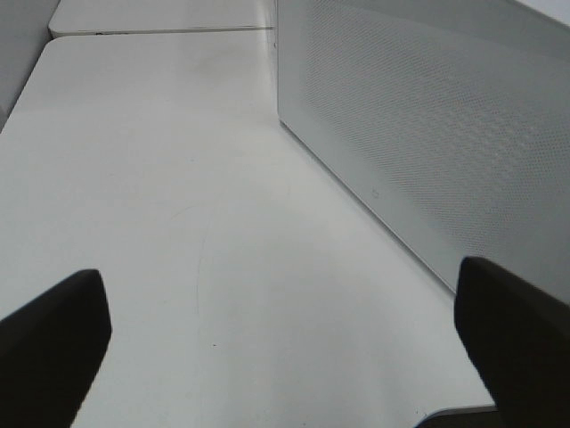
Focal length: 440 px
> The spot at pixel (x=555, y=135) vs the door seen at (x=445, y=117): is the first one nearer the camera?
yes
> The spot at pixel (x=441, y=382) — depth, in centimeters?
It's roughly 35.4 cm from the lens.
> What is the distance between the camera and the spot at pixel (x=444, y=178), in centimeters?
I'd estimate 33.8 cm.
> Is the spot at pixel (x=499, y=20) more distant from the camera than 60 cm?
no
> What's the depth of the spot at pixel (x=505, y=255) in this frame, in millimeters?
Estimated at 319 mm.
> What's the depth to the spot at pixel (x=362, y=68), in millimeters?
Depth: 363 mm.
